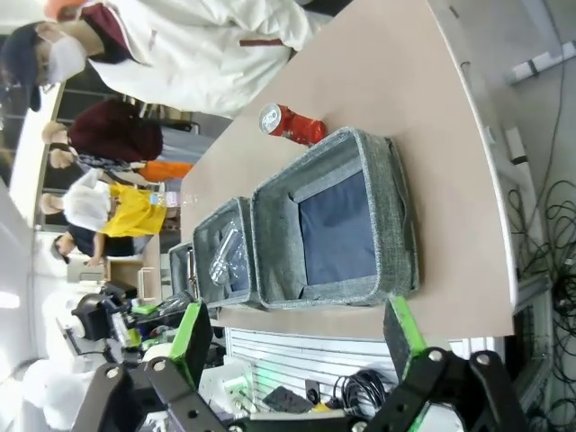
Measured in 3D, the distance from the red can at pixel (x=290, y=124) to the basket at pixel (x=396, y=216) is 24.3 centimeters.
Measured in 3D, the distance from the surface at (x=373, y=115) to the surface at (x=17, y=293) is 521.1 centimeters.
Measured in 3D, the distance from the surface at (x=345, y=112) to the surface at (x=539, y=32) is 97.1 centimeters.
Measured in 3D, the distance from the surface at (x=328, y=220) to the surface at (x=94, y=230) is 245.6 centimeters.
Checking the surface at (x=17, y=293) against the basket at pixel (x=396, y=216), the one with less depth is the basket at pixel (x=396, y=216).
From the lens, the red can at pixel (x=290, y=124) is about 52.4 centimeters away.
